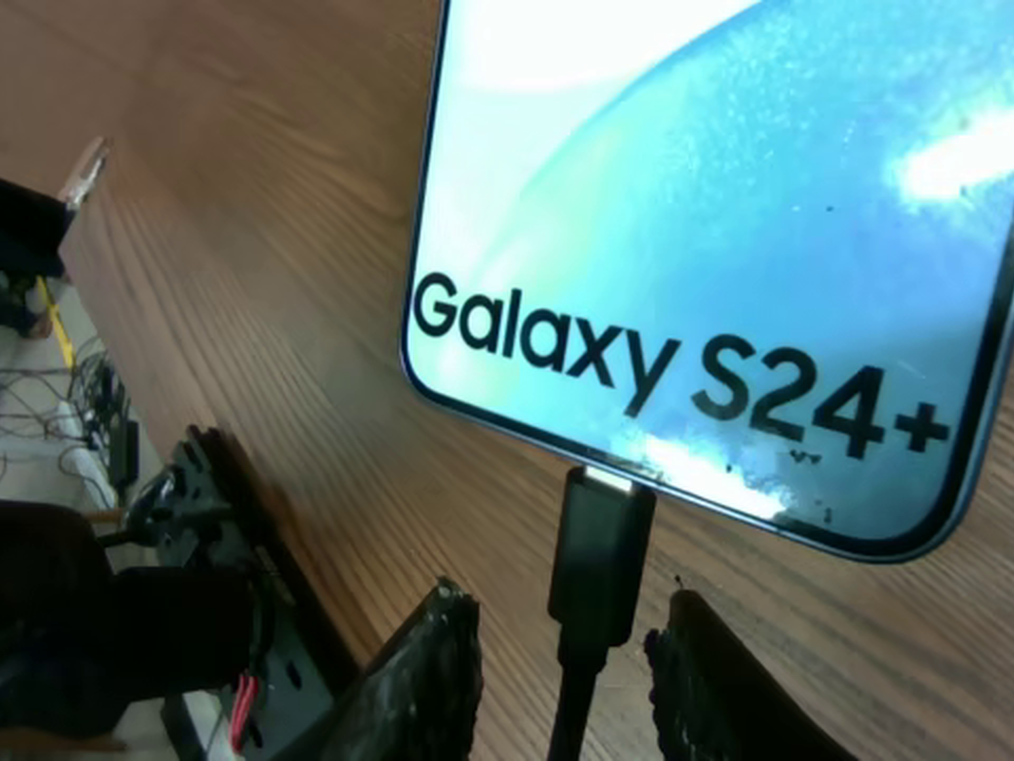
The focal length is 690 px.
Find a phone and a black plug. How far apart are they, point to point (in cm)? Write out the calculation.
Phone: pixel (740, 178), depth: about 7.1 cm
Black plug: pixel (609, 506), depth: about 8.7 cm
Offset in the image plane: about 3.9 cm
Depth offset = 8.7 - 7.1 = 1.6 cm
Total distance = sqrt(offset in the image plane^2 + depth offset^2) = sqrt(3.9^2 + 1.6^2) = 4.2 cm
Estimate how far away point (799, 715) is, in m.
0.063
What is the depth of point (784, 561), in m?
0.254
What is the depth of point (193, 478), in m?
0.437
